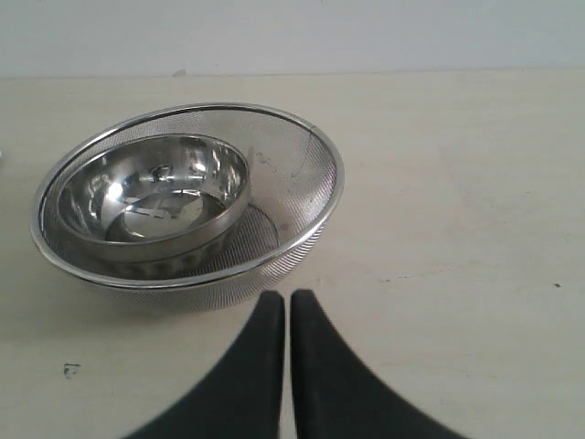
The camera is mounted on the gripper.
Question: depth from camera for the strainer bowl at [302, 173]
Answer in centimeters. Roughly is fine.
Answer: 37 centimeters.

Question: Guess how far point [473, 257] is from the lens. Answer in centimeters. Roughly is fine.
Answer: 34 centimeters.

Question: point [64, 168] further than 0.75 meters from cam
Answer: No.

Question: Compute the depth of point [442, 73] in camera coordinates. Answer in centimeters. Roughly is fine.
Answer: 62 centimeters.

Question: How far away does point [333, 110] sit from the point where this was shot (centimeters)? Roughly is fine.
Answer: 55 centimeters.

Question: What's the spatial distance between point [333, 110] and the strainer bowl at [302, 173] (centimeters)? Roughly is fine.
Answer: 20 centimeters.

